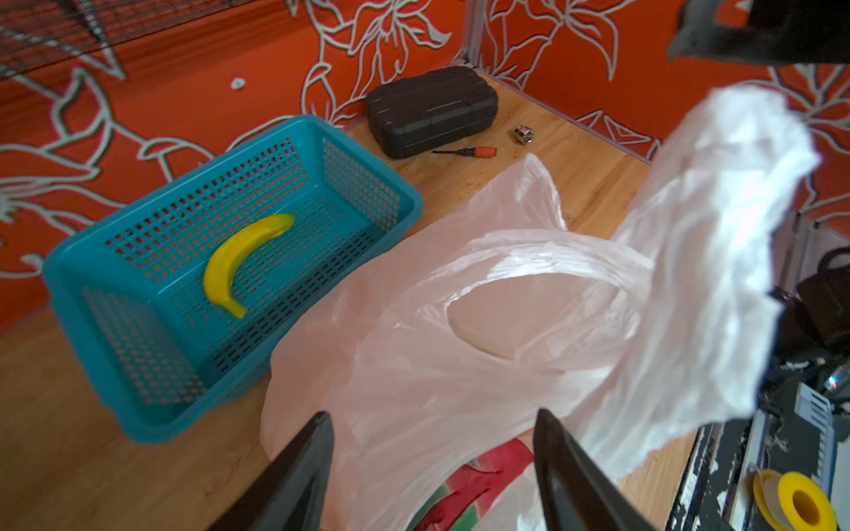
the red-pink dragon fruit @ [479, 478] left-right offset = right by 4.4 centimeters
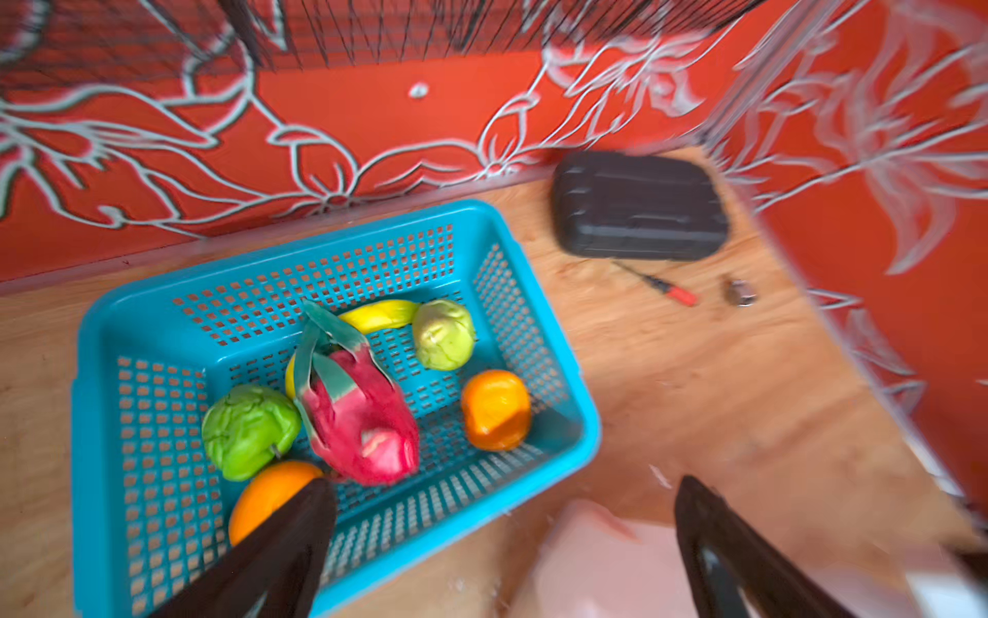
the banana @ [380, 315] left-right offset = left by 12.9 centimeters
